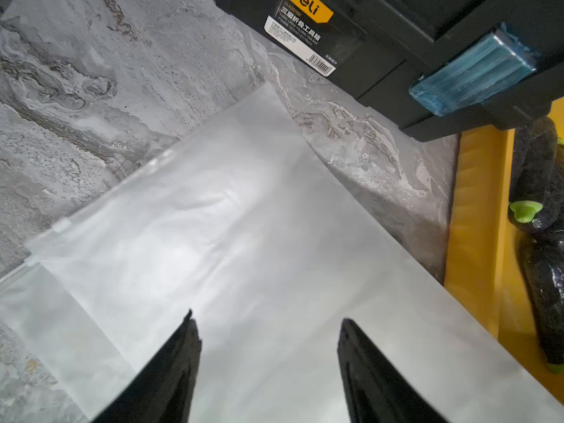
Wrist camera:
Comparing the point at [59, 316] and the point at [197, 38], the smaller distance from the camera belongs to the point at [59, 316].
Comparing the point at [406, 168] with the point at [128, 78], the object at greater depth is the point at [406, 168].
Of the point at [454, 126] and the point at [60, 123], the one farther from the camera is the point at [454, 126].
